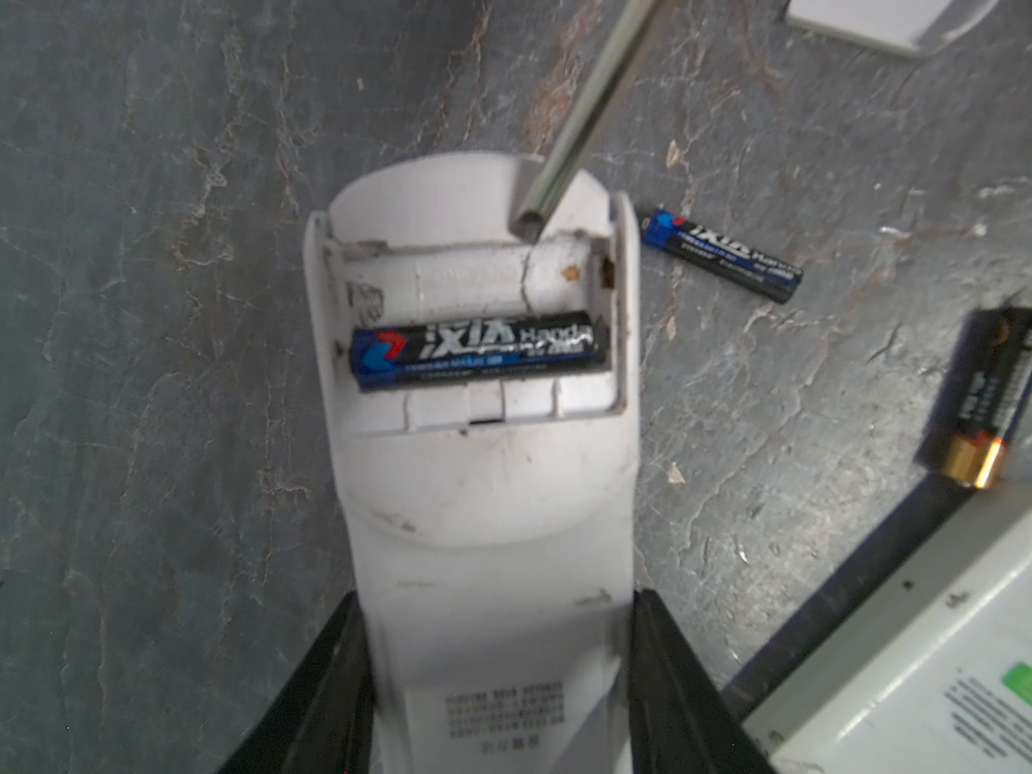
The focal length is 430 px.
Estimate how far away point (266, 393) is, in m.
0.162
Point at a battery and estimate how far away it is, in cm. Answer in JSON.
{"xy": [485, 347], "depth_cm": 7.6}
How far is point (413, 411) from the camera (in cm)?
7.7
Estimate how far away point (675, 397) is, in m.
0.131
